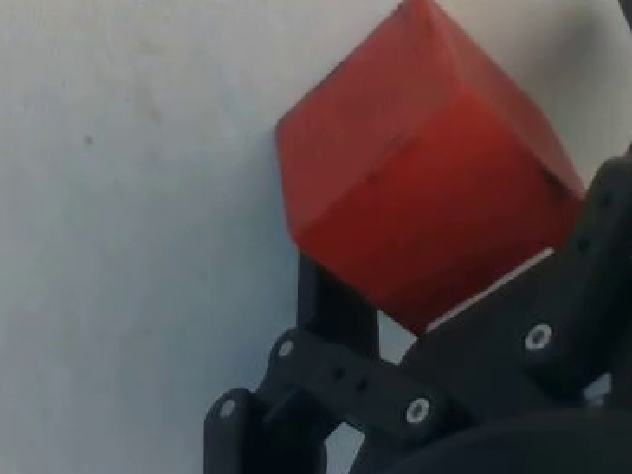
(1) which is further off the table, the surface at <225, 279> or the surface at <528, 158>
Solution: the surface at <528, 158>
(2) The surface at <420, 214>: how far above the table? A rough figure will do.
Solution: ~5cm
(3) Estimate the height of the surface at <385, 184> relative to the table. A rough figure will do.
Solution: ~5cm
